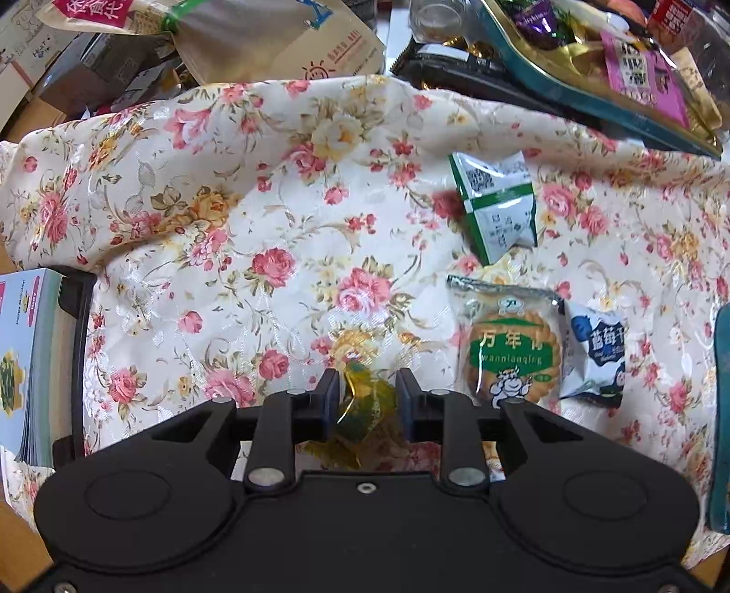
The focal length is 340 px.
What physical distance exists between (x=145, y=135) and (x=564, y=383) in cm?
25.3

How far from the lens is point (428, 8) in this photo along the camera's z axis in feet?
0.69

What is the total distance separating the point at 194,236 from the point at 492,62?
24.9 centimetres

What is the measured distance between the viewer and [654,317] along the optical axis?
0.556 feet

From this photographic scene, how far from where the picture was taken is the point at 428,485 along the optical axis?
0.185 ft

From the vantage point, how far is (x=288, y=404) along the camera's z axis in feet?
0.30

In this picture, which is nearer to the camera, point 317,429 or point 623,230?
point 317,429

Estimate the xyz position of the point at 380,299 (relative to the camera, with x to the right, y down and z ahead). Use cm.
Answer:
(0.6, 0.1, 17.7)

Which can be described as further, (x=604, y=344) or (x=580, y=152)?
(x=580, y=152)

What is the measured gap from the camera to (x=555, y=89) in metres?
0.17

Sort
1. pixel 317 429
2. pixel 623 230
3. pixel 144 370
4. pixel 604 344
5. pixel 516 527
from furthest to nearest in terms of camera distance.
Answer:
pixel 623 230 > pixel 144 370 > pixel 604 344 > pixel 317 429 > pixel 516 527

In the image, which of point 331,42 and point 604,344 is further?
point 331,42

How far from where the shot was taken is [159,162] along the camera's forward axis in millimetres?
145

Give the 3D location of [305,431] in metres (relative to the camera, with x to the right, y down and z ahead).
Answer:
(-0.019, 0.042, 0.098)

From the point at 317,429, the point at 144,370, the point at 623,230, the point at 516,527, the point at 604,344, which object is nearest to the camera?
the point at 516,527

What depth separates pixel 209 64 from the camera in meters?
0.14

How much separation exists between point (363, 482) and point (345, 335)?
11.6 centimetres

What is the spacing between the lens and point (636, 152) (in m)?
0.16

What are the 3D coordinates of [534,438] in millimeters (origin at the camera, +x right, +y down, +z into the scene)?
(39, 33, 69)

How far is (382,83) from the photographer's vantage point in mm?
164

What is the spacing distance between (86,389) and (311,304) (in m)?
0.17

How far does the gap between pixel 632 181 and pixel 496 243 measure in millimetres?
153
